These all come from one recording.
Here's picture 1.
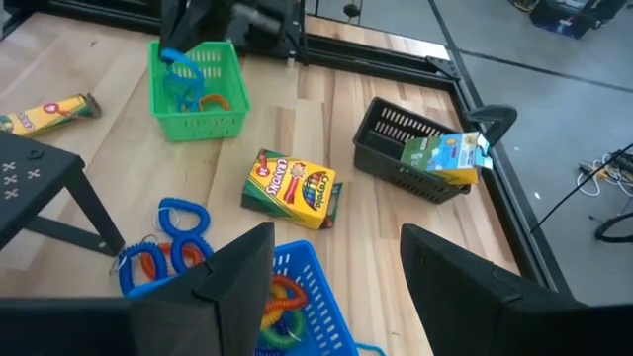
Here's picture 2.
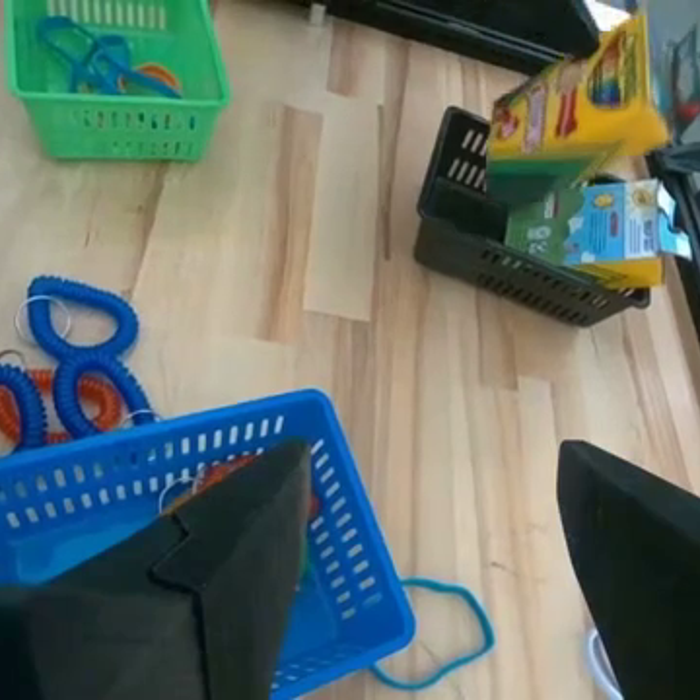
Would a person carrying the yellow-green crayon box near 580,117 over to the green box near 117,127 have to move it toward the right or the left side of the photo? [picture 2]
left
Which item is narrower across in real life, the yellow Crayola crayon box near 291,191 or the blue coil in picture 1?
the blue coil
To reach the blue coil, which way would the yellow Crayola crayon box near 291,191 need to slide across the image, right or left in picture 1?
left
